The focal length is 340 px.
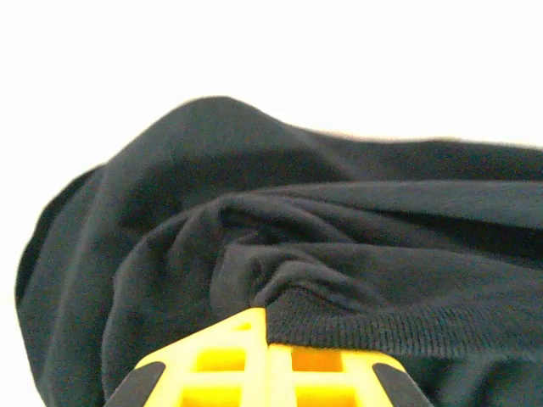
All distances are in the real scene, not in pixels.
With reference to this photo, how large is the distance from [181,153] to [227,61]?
0.135 metres

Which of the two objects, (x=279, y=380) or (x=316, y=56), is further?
(x=316, y=56)

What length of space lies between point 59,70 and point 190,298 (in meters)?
0.223

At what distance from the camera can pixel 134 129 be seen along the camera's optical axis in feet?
0.861

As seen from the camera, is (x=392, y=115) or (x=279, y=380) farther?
(x=392, y=115)

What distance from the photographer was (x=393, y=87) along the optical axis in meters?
0.333

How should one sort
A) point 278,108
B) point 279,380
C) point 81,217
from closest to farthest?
point 279,380 → point 81,217 → point 278,108

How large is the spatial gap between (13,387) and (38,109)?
190 mm

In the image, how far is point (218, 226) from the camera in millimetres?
172

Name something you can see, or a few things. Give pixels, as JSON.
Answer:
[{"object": "t-shirt", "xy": [339, 271]}]

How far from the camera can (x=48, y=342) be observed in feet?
0.613

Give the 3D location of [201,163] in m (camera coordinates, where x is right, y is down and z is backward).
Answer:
(-0.041, -0.027, -0.213)

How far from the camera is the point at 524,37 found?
385 mm

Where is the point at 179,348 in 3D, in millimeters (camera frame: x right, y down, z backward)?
(-18, 30, -70)

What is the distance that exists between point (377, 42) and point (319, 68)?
0.267 ft

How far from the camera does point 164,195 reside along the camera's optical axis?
20.7 cm

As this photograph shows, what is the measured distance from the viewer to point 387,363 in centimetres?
6.4

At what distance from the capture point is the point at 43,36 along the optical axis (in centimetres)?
27.3
